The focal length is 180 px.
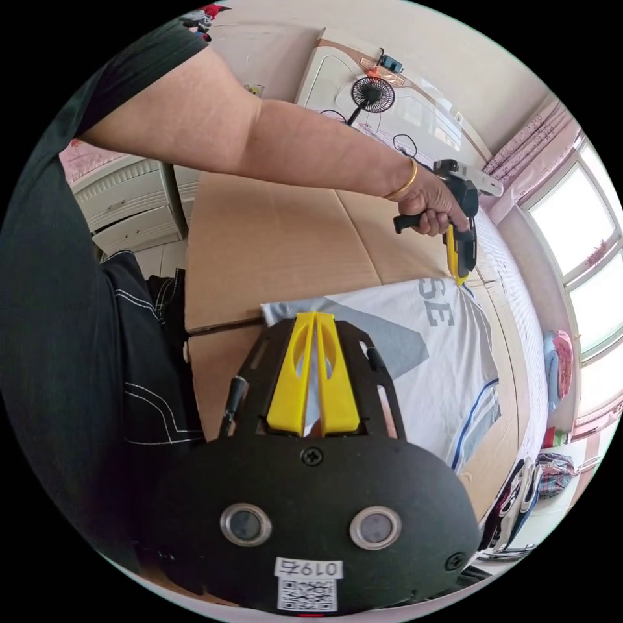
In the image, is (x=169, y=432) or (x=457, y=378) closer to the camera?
(x=169, y=432)

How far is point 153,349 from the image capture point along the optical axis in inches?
7.46

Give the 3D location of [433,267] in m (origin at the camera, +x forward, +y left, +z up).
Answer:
(0.442, -0.342, 0.142)

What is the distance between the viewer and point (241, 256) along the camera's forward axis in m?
0.277

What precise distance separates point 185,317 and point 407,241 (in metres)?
0.534

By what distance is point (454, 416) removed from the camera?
0.888 ft

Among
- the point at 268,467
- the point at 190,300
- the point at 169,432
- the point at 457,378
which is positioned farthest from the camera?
the point at 457,378

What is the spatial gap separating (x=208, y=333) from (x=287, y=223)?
0.809 ft

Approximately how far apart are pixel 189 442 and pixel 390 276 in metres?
0.455

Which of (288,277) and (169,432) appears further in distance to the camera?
(288,277)

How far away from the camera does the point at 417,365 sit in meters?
0.294

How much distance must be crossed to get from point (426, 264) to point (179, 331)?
0.571m

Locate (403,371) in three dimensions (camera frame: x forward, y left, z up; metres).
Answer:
(0.282, -0.155, -0.094)

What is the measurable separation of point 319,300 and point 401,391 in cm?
20.3

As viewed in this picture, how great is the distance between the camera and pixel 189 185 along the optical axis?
727 millimetres

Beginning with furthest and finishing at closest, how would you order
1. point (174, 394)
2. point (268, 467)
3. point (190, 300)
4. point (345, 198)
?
1. point (345, 198)
2. point (190, 300)
3. point (174, 394)
4. point (268, 467)

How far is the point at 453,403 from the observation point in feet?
0.936

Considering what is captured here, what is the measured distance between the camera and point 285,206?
0.343 metres

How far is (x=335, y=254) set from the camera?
13.12 inches

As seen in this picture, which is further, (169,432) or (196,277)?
(196,277)

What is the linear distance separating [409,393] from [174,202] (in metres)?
1.331

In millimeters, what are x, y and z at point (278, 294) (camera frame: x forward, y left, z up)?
(274, 54, 34)

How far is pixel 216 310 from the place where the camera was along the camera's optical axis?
24.1 cm
